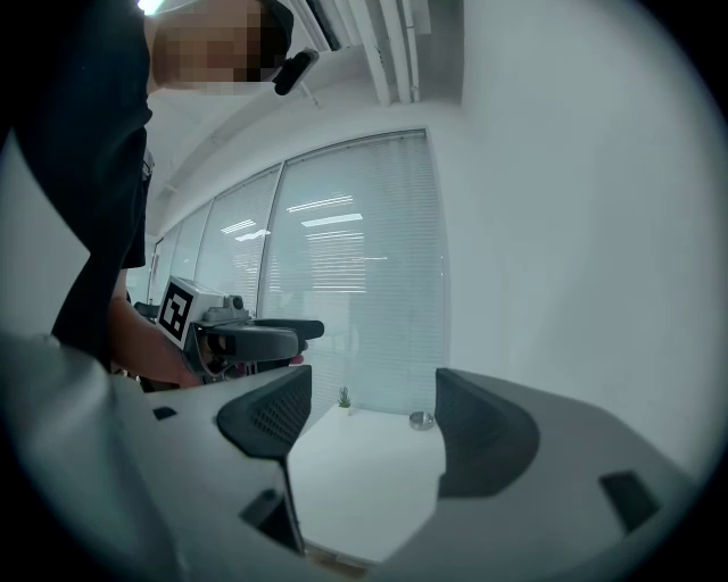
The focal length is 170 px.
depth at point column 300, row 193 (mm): 1054
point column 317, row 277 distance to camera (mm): 915
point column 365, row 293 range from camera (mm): 837
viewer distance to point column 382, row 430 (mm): 583
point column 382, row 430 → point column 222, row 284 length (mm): 1483
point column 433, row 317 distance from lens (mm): 748
